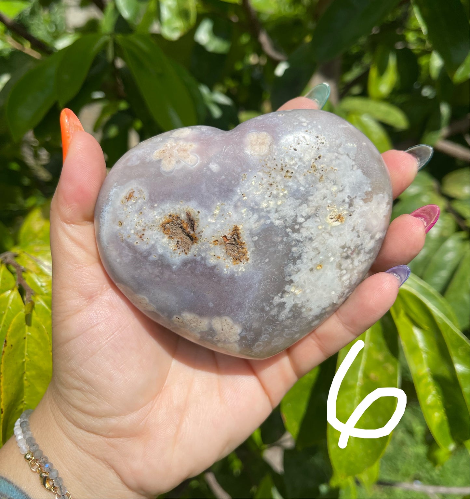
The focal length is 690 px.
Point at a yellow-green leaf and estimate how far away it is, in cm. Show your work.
Position in the image: (436, 366)
Edges: (409, 287), (458, 443)
Span in the image = √((458 - 409)² + (443 - 287)²) = 164 px
Physical span ≈ 6.7 cm
Depth = focal length × physical span / span in the image = 690 × 6.7 / 164 = 28.2 cm
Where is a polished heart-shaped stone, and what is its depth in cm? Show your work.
Position in the image: (245, 227)
Edges: (101, 259), (391, 193)
Span in the image = √((391 - 101)² + (259 - 193)²) = 297 px
Physical span ≈ 11.6 cm
Depth = focal length × physical span / span in the image = 690 × 11.6 / 297 = 26.9 cm
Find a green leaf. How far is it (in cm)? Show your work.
Position in the image: (360, 387)
Edges: (348, 475), (387, 314)
Span in the image = √((387 - 348)² + (475 - 314)²) = 166 px
Physical span ≈ 7.0 cm
Depth = focal length × physical span / span in the image = 690 × 7.0 / 166 = 29.1 cm
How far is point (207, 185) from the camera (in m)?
0.266
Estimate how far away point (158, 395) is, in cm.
29.7
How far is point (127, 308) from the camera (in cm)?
28.5
